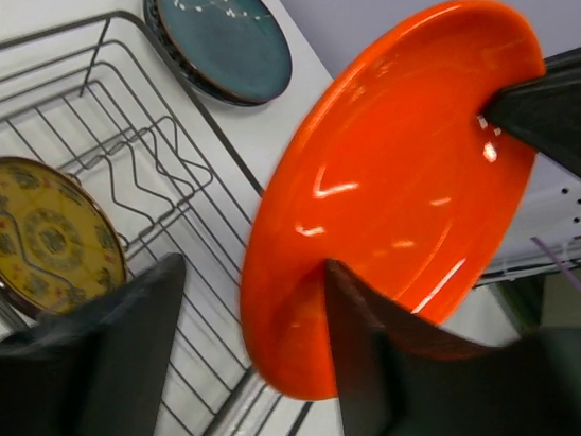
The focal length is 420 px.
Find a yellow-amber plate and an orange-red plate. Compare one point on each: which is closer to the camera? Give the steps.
Yellow-amber plate: at (40, 239), depth ≈ 32.4 cm
Orange-red plate: at (391, 184), depth ≈ 16.2 cm
Compare the depths: 16.2 < 32.4
Closer to the camera: orange-red plate
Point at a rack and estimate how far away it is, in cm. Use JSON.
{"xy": [78, 98], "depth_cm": 44.7}
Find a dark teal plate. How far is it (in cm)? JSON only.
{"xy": [222, 30], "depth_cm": 57.8}
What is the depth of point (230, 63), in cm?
56.4
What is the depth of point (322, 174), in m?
0.13
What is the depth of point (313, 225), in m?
0.14
